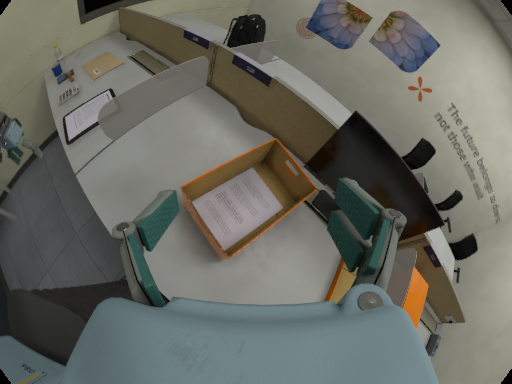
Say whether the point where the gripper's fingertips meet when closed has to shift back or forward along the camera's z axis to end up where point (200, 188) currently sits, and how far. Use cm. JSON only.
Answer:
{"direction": "forward", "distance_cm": 48.1}

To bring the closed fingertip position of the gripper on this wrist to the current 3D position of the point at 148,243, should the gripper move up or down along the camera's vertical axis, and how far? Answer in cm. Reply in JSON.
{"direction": "down", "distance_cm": 1.9}

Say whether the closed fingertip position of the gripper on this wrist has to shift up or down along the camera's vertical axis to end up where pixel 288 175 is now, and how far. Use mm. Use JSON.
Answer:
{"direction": "up", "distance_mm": 74}

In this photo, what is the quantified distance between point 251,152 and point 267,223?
0.892 ft

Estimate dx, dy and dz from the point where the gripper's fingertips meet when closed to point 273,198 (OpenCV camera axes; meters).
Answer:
(0.071, 0.017, 0.622)

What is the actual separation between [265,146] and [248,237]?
33.7cm

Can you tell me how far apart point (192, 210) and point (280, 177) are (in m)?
0.393

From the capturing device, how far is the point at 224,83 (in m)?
0.844

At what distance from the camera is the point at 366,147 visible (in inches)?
20.45

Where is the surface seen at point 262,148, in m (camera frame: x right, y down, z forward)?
(0.024, -0.158, 0.670)

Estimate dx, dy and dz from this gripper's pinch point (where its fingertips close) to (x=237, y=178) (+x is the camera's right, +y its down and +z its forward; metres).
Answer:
(-0.073, -0.063, 0.609)

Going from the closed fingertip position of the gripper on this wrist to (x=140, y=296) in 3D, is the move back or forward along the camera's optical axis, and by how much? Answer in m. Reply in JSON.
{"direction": "back", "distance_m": 0.074}

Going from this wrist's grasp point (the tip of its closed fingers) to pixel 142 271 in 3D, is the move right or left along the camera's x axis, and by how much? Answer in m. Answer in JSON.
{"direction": "left", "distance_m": 0.044}

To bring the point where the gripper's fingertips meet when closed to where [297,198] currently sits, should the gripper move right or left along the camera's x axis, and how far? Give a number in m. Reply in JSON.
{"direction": "right", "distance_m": 0.170}

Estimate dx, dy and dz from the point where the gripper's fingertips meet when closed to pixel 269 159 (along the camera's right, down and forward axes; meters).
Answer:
(0.056, -0.145, 0.640)

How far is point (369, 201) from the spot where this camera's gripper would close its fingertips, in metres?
0.075

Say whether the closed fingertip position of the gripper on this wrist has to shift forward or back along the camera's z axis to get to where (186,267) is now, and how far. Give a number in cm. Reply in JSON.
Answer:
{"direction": "forward", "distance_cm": 43.5}

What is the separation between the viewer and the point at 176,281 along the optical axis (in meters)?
0.536

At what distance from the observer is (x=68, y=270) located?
2.800ft

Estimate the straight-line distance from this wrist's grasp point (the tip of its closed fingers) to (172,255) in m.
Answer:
0.557
